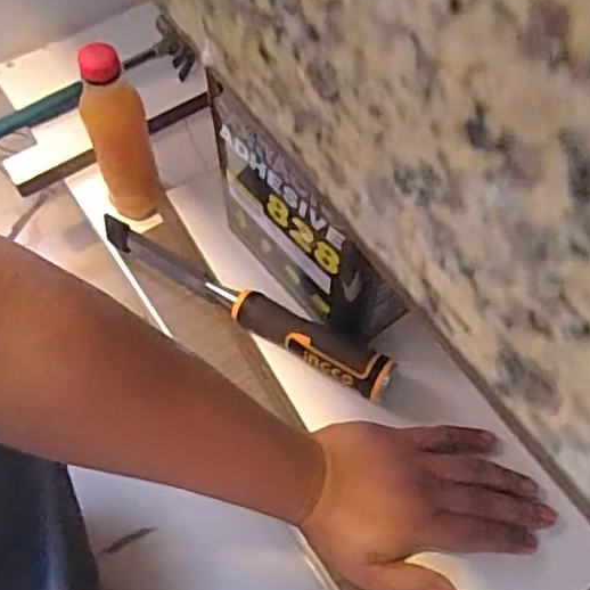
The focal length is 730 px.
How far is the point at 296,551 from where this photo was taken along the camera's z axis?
672 mm

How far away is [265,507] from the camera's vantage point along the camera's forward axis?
1.508 feet

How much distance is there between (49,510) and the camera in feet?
1.64

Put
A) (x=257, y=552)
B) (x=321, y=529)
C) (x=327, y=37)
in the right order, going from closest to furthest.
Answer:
(x=327, y=37) < (x=321, y=529) < (x=257, y=552)

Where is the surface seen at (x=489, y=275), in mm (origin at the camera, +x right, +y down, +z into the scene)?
(17, -2, 62)

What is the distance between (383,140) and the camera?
2.58 inches

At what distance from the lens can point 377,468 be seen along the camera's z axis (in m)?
0.49

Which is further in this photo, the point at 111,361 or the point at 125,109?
the point at 125,109

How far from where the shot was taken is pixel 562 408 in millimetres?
63

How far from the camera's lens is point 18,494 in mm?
496

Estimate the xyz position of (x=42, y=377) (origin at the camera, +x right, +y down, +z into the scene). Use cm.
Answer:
(-11.5, 3.8, 32.7)

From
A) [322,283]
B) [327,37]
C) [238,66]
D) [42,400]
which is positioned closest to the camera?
[327,37]

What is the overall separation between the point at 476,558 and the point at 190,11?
481mm

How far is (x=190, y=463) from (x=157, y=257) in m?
0.24

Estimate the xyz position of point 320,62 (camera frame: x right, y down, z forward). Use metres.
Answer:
(0.002, -0.022, 0.068)

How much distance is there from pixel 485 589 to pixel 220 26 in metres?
0.48

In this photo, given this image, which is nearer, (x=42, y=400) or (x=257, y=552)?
(x=42, y=400)

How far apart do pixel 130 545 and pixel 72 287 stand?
41.5cm

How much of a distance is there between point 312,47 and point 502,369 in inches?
1.39

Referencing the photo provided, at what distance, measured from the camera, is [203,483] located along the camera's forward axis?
0.43 meters

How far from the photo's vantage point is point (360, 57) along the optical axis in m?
0.06

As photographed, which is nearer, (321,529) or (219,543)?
(321,529)

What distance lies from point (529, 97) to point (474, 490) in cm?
47.7
